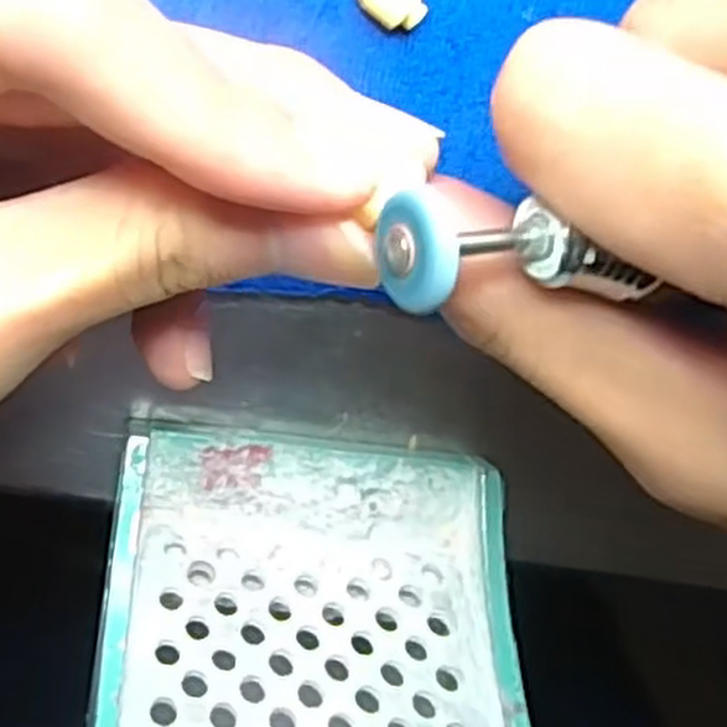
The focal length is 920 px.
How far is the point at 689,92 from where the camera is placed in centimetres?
10.1

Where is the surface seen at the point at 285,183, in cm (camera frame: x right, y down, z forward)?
(-0.9, -2.1, 10.5)

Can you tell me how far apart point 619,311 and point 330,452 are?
7.4 centimetres

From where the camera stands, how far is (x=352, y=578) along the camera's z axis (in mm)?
179

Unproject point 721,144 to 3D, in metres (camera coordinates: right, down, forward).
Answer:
(0.036, -0.023, 0.098)

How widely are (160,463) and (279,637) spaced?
0.124 feet

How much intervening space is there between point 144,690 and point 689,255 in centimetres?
11.0

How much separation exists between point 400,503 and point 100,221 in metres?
0.091

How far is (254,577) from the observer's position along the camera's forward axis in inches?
6.87

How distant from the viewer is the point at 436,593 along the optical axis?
7.18 inches

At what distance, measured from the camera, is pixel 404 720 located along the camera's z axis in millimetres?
165

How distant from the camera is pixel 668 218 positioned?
101 millimetres

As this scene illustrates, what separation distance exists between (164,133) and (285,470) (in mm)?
94

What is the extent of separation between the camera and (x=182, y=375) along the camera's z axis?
146 mm

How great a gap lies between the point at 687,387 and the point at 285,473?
8.0 centimetres

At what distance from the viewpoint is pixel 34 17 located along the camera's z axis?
8.7 cm

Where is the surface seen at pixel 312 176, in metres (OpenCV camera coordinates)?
(-0.006, -0.022, 0.106)

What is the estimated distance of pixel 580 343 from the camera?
12.6 centimetres
